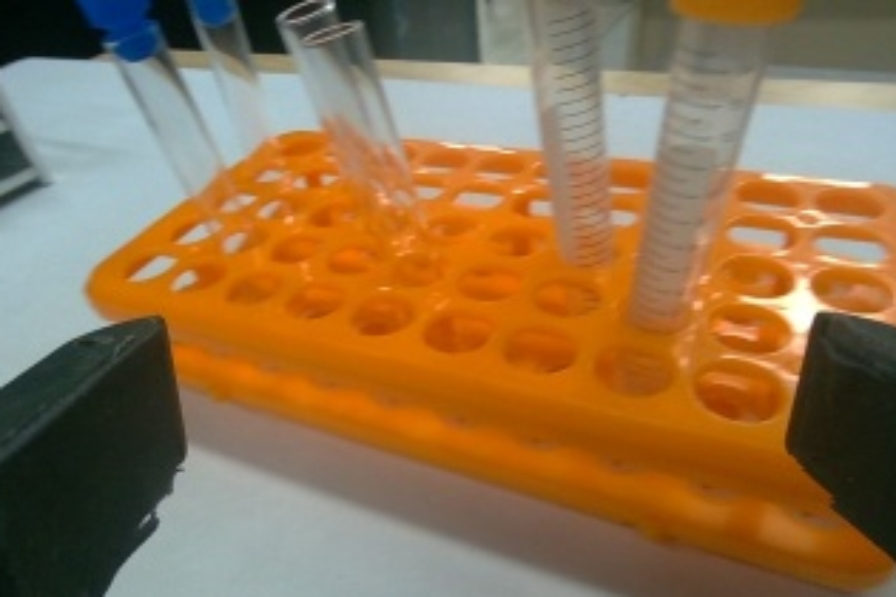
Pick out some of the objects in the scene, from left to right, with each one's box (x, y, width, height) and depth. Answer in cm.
clear plastic centrifuge tube: [80, 0, 156, 230]; 16.1 cm
clear plastic centrifuge tube: [191, 0, 79, 159]; 20.3 cm
clear plastic centrifuge tube: [299, 23, 125, 233]; 14.6 cm
clear plastic centrifuge tube: [529, 0, 85, 267]; 13.8 cm
clear plastic centrifuge tube: [626, 0, 173, 333]; 10.9 cm

